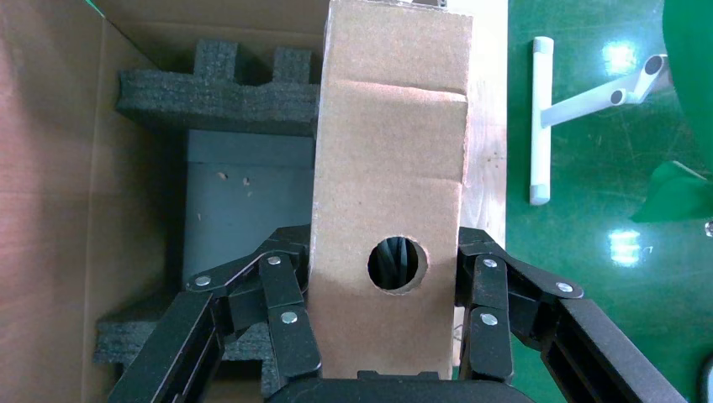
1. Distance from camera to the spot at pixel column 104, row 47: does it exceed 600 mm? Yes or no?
no
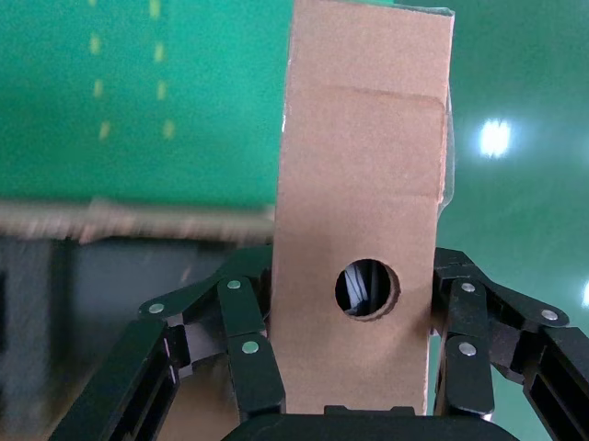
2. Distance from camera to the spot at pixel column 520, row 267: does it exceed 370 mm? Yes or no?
yes
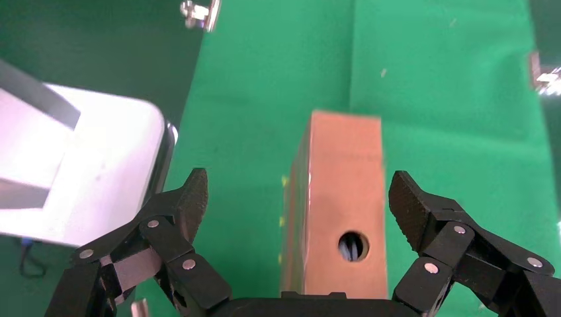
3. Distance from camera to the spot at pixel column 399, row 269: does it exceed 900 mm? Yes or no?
no
